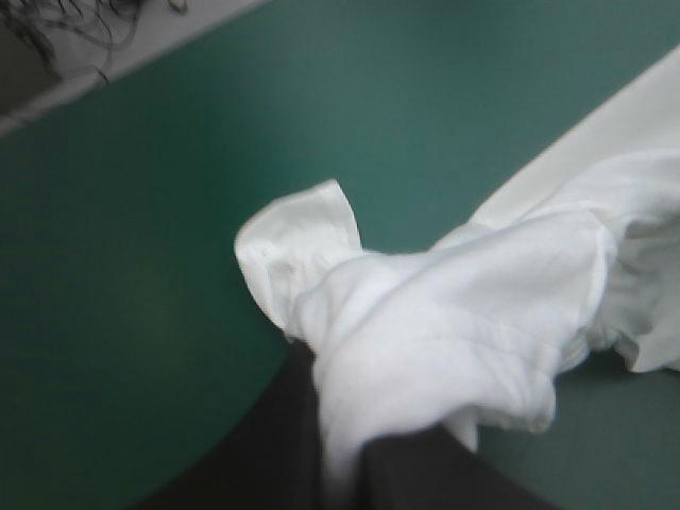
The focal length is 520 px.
**Question:** how far away is the surface at (411, 250) from the camera in this shot
**Answer:** 16.8 inches

**Question:** Camera-to-surface at (38, 190) range?
**Answer:** 21.2 inches

**Question:** Is the surface at (21, 222) or the surface at (494, 135) the nearer one?
**Answer:** the surface at (494, 135)

**Question:** Find the distance between the surface at (499, 34) and the camera.
**Answer:** 18.8 inches

**Question:** I'd like the distance from the camera to the surface at (189, 170).
**Answer:** 19.8 inches

**Question:** Give me the depth of the surface at (536, 28).
**Answer:** 18.5 inches

**Question:** The surface at (21, 222) to the surface at (494, 135), how far?
**Answer:** 18.1 inches

